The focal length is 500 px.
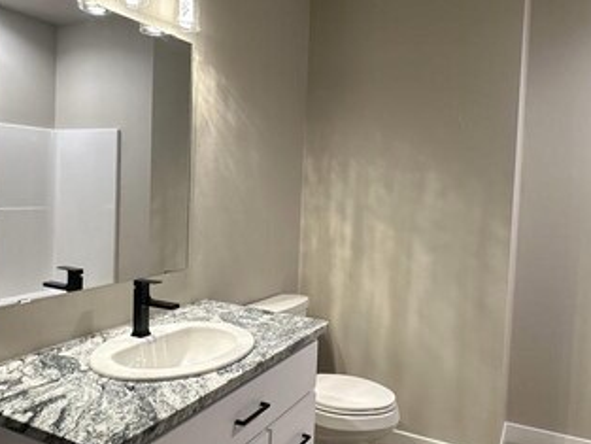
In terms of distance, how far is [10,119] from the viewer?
4.62ft

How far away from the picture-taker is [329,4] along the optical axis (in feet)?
8.83

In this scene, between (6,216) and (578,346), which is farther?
(578,346)

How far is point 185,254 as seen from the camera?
79.5 inches

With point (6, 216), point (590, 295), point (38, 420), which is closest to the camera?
point (38, 420)

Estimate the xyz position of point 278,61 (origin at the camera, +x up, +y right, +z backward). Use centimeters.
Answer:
(80, -7, -249)

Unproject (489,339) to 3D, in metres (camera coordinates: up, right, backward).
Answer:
(-0.56, 0.94, -2.37)

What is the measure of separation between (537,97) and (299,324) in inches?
70.3

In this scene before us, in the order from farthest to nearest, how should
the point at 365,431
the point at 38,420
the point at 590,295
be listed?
1. the point at 590,295
2. the point at 365,431
3. the point at 38,420

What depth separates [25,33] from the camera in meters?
1.42

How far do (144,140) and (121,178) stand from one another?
157 mm

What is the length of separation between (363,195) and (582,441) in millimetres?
1724

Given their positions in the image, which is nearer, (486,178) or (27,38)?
(27,38)

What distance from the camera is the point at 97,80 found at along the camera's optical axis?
1.62 metres

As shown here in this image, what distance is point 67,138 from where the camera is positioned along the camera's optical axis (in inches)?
62.1

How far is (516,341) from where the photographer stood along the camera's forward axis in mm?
2682

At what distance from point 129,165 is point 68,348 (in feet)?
1.99

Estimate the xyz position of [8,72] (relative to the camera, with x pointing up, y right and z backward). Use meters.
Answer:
(0.40, -0.75, -1.39)

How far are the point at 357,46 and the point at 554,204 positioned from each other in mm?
1333

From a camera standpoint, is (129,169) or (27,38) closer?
(27,38)

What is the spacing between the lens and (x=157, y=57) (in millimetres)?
1800

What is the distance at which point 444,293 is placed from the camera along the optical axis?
8.10 ft

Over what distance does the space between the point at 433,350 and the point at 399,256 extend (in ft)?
1.65
